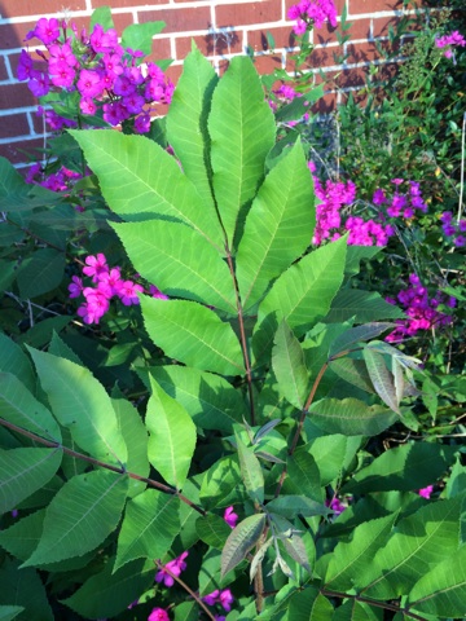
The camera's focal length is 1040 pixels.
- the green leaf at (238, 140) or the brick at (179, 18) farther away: brick
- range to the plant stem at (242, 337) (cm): 90.9
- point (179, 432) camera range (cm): 84.4
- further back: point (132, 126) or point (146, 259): point (132, 126)
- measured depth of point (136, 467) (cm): 88.5
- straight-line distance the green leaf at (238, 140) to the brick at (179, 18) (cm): 155.4
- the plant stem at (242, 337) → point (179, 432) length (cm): 11.3
